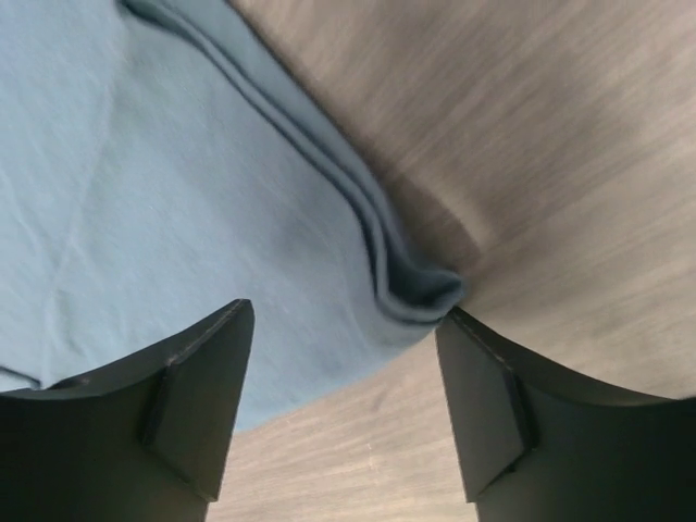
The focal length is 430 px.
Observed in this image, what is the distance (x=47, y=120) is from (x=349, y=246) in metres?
0.152

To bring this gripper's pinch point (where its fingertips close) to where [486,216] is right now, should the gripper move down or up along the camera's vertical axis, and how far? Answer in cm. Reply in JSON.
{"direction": "up", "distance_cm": 3.1}

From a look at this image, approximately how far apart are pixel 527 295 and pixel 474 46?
0.247 feet

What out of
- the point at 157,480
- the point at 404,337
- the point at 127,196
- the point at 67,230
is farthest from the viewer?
the point at 67,230

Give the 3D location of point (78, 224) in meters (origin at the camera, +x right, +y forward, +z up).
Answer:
(-0.143, 0.223, 0.019)

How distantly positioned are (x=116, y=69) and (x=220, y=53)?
0.164 feet

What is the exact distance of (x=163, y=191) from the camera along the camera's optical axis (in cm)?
18.1

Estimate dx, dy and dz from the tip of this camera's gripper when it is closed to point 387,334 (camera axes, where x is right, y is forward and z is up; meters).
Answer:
(0.017, 0.013, -0.010)

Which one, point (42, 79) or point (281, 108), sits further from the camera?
point (42, 79)

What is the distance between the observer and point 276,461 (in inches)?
10.80

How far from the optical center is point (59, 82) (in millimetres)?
172

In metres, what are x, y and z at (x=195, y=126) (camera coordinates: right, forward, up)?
(-0.056, 0.155, 0.049)

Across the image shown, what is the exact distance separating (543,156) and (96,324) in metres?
0.283

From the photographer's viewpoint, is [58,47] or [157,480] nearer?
[157,480]

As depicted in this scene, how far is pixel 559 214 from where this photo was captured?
0.117m

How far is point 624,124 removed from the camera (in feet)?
0.328

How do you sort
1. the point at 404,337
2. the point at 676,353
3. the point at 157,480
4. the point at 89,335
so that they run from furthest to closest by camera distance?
the point at 89,335
the point at 404,337
the point at 676,353
the point at 157,480

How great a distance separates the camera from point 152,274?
0.716ft

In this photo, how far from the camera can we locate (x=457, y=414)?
0.397 feet

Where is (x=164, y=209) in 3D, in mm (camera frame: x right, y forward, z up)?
(-81, 187, 23)

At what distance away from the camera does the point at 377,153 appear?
0.131 metres

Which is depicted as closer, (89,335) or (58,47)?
(58,47)

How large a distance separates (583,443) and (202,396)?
0.079 metres

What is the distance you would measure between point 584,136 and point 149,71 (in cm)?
14.2

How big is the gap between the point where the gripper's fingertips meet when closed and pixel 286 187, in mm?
48

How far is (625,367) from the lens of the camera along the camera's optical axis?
0.437 ft

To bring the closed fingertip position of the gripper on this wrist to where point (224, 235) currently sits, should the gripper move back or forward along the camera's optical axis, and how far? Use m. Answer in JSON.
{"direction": "forward", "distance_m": 0.030}
